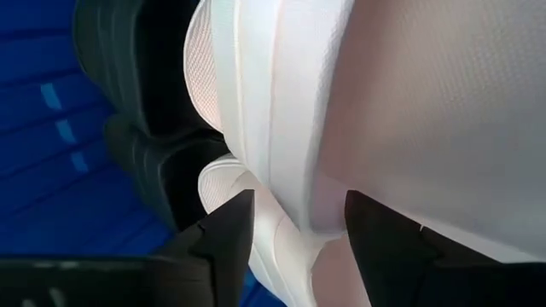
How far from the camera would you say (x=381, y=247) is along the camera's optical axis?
0.077m

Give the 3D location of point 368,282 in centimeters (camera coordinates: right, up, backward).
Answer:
(2.9, -4.0, -8.7)

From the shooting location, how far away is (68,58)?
0.794 ft

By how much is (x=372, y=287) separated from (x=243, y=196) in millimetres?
50

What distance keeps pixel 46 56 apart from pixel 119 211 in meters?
0.146

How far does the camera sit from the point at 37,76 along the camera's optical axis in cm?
22.6

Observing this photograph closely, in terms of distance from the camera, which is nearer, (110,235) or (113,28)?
(113,28)

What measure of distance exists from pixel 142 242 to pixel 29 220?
3.89 inches

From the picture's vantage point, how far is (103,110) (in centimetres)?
27.8

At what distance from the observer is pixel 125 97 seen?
0.635 ft

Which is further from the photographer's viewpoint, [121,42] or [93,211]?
[93,211]

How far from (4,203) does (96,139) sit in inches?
3.46

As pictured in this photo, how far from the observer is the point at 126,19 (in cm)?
16.0

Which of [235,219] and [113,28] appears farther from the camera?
[113,28]

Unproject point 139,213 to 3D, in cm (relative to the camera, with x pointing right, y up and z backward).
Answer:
(-12.7, -5.4, -25.7)

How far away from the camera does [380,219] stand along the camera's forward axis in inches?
3.13

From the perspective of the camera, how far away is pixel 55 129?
0.808ft
